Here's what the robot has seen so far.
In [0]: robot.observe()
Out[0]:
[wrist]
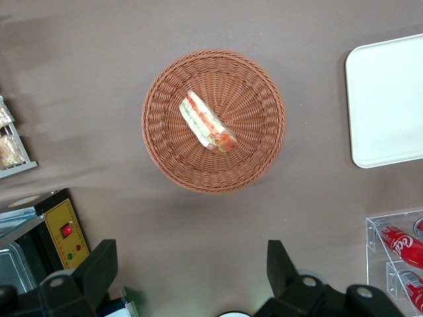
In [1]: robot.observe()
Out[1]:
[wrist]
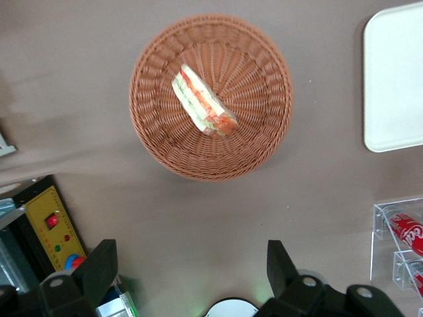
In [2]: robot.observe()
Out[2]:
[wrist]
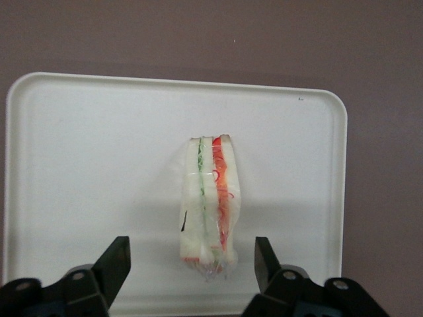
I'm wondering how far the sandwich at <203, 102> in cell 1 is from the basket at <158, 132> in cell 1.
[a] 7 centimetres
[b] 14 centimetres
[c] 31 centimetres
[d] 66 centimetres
b
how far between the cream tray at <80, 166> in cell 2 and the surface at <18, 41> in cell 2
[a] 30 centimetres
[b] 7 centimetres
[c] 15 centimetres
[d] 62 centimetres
c
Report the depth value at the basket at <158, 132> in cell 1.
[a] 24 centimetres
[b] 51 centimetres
b
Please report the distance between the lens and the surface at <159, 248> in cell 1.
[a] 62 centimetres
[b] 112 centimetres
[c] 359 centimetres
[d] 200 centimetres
a
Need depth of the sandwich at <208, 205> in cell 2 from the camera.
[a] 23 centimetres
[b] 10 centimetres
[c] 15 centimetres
a
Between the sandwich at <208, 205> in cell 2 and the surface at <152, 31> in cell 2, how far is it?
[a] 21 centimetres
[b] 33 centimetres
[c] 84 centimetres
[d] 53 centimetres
a
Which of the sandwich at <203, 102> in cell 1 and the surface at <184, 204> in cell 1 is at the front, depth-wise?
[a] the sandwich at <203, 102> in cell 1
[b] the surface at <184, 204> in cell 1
a
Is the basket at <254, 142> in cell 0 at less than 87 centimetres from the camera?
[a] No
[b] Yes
b
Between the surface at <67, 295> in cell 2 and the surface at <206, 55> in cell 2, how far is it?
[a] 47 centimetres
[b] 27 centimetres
b
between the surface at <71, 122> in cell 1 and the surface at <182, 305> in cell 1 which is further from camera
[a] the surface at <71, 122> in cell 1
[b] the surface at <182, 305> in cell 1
b
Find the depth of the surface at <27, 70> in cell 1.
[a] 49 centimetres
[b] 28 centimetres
a
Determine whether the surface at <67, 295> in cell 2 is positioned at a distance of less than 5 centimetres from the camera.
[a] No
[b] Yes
a
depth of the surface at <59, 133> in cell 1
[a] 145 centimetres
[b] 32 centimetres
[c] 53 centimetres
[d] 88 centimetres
c
